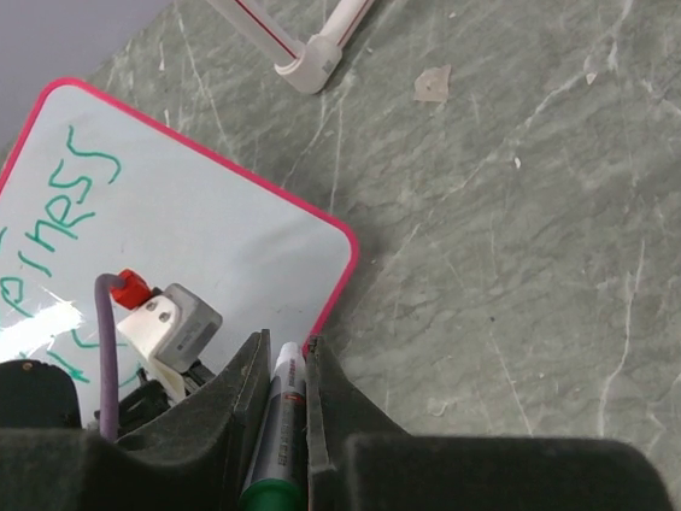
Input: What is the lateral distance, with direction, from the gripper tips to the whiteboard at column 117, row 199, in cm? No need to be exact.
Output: Left by 15 cm.
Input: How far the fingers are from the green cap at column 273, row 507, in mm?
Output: 74 mm.
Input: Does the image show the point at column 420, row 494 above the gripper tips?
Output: No.
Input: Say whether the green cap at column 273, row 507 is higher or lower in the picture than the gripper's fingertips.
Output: Lower.
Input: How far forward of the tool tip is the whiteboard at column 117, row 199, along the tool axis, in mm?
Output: 247 mm.
